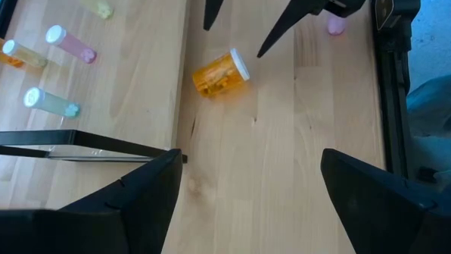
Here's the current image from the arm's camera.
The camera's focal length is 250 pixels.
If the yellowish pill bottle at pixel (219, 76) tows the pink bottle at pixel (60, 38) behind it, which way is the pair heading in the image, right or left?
right

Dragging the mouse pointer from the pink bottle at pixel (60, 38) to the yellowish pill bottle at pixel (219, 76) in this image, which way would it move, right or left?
right

